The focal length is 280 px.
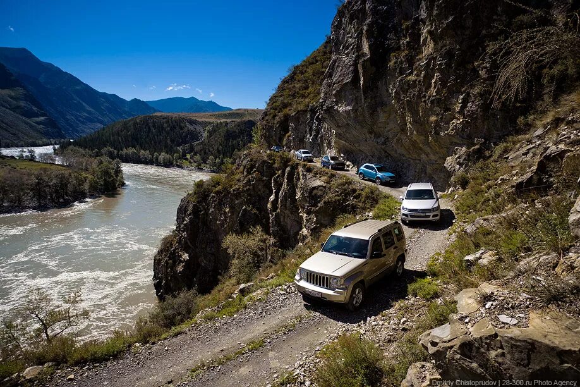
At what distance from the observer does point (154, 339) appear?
896 cm

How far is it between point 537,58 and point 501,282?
11.9ft

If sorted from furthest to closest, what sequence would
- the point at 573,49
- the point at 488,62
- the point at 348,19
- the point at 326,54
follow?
the point at 326,54, the point at 348,19, the point at 488,62, the point at 573,49

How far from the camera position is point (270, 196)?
1172 inches

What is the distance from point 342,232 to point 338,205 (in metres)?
13.8

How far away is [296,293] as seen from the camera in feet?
31.4

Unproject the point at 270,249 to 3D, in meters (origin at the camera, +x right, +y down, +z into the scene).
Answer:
(-1.79, 5.19, 25.52)

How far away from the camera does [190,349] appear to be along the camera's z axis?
804cm

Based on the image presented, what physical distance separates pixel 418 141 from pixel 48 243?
2135 inches

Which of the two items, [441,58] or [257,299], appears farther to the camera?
[441,58]

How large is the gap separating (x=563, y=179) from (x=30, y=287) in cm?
4556

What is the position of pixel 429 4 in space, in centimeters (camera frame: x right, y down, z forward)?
(1023, -1383, 2011)

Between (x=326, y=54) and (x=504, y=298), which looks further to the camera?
(x=326, y=54)

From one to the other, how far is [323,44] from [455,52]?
3021 centimetres

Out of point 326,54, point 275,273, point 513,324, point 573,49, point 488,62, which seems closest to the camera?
point 513,324

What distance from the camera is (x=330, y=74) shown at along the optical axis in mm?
30578

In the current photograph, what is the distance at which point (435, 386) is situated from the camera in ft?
12.8

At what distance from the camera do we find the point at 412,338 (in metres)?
5.39

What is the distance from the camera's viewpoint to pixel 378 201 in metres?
20.1

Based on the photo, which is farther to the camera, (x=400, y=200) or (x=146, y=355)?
(x=400, y=200)

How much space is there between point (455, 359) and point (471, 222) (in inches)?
378

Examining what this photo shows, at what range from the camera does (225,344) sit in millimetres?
7793

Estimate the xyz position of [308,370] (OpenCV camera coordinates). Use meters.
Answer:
(0.39, 3.70, 5.76)
